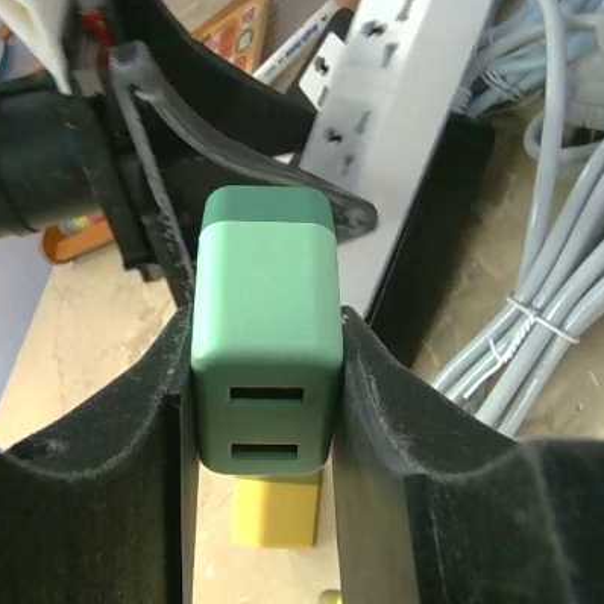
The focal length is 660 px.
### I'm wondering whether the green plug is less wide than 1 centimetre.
No.

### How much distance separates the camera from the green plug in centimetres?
Approximately 11.4 centimetres.

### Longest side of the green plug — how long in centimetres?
Roughly 5.6 centimetres at its longest.

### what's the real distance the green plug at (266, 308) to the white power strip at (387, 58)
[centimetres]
Looks like 19.3 centimetres.

